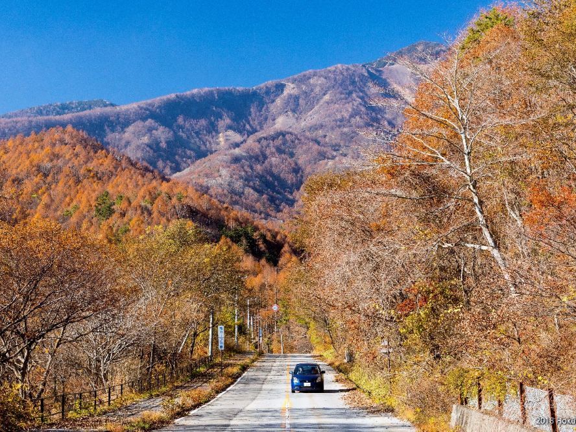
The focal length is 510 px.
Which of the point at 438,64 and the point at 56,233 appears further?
the point at 56,233

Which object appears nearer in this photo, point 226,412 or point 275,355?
point 226,412

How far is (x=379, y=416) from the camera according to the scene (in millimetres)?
17548

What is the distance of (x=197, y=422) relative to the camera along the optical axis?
1650 centimetres

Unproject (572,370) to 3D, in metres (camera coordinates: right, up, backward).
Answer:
(5.18, -2.81, -9.38)

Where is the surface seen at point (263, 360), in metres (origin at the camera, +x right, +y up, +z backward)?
(-2.72, -15.81, -55.79)

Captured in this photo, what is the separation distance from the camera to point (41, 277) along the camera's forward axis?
1275cm

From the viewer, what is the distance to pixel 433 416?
46.8 ft

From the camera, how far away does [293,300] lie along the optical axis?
175 feet

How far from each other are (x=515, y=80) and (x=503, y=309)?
10203mm

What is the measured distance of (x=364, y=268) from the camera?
18.1 meters

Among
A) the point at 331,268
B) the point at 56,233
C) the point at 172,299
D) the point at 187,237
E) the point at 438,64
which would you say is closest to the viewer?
the point at 438,64

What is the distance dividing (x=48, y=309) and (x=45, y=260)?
371 centimetres

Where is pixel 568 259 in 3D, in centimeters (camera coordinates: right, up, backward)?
(587, -90, -1077)

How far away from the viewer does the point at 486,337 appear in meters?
11.5

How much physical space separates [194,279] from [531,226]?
30.1 metres

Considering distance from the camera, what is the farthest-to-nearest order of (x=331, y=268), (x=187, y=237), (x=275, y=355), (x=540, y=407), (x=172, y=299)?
1. (x=275, y=355)
2. (x=187, y=237)
3. (x=172, y=299)
4. (x=331, y=268)
5. (x=540, y=407)

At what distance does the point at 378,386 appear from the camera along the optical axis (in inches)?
865

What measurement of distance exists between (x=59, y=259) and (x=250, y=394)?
44.3 ft

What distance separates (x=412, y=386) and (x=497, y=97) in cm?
1079

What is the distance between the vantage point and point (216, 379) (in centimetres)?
3308

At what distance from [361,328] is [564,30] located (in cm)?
1228

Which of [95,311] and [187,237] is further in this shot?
[187,237]
